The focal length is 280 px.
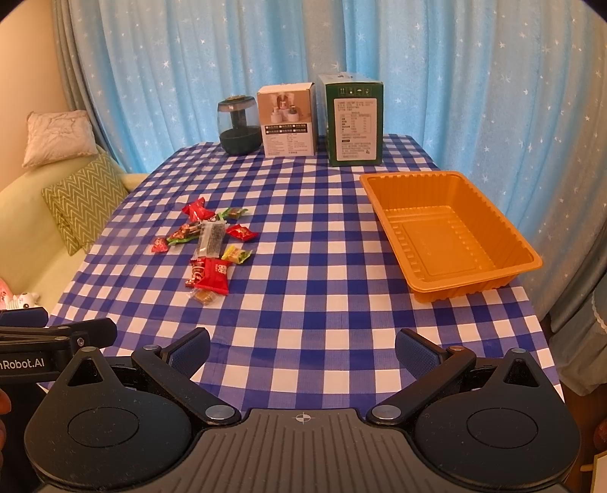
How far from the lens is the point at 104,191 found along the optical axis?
1111 mm

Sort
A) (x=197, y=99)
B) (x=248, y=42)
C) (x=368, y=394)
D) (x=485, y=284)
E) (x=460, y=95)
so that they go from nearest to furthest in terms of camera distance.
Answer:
(x=368, y=394), (x=485, y=284), (x=460, y=95), (x=248, y=42), (x=197, y=99)

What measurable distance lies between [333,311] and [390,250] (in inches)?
5.72

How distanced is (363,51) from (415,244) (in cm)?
72.2

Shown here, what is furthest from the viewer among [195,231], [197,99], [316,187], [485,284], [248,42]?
[197,99]

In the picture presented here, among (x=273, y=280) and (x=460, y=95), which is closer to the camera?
(x=273, y=280)

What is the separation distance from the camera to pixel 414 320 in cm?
33.2

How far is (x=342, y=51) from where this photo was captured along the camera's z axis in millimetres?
673

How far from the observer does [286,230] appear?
483mm

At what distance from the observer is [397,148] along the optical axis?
71.5 centimetres

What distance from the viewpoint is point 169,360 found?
8.8 cm

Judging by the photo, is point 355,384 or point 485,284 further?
point 485,284

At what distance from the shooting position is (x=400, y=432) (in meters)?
0.050

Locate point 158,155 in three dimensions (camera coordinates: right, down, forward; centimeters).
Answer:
(-74.2, -55.4, 126.0)

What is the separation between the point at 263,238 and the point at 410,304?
0.258 m

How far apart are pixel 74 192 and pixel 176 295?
1121 mm

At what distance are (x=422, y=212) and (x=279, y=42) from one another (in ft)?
2.583

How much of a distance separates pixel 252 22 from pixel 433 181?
799 millimetres

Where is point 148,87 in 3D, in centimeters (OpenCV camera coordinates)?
(-71.0, -81.3, 99.0)

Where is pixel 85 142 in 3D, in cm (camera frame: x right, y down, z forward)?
(-111.8, -61.9, 105.4)

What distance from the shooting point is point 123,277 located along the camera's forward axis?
0.429m

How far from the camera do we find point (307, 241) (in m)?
0.459

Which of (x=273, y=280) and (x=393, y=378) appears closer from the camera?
(x=393, y=378)
